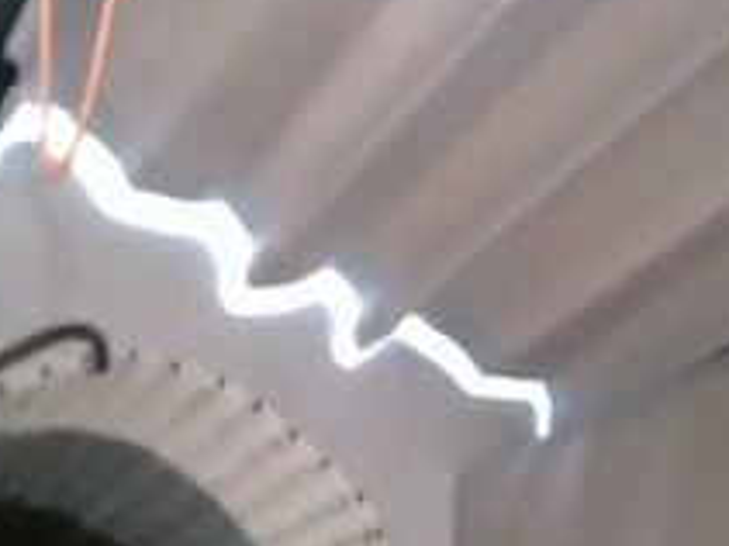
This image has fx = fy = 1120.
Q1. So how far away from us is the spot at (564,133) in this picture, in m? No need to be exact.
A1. 1.5m

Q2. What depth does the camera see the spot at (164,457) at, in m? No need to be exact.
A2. 1.0m

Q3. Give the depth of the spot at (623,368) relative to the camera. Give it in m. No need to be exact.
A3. 1.8m

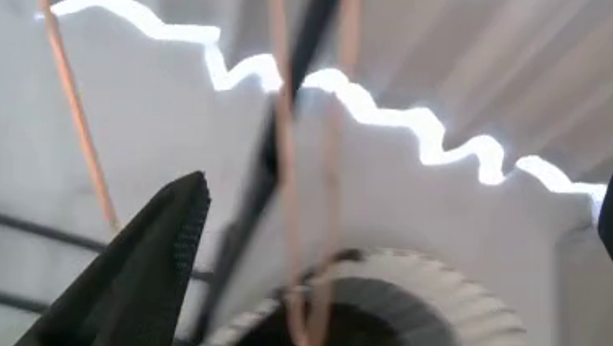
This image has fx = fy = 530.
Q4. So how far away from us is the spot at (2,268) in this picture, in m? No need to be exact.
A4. 1.1m

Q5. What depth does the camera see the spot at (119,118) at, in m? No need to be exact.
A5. 1.3m

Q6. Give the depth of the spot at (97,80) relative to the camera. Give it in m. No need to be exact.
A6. 1.3m

